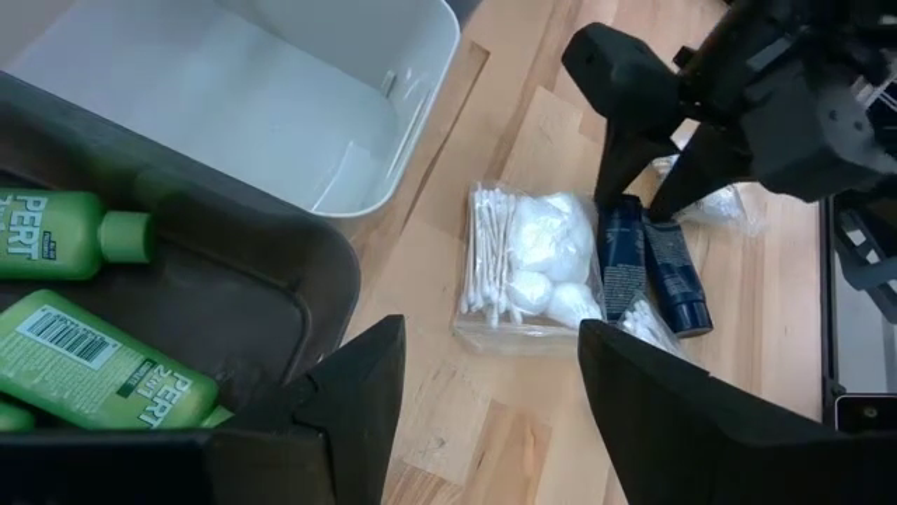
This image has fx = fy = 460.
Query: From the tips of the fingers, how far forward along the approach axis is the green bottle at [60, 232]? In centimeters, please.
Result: 7.3 centimeters
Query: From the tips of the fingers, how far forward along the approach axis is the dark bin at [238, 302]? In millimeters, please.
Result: 104 millimeters
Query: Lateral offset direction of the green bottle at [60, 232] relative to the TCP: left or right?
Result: left
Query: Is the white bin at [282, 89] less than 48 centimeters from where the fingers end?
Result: yep
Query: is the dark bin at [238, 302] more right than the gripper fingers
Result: nope
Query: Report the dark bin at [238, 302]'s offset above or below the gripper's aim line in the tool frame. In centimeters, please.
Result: 4.2 centimeters down
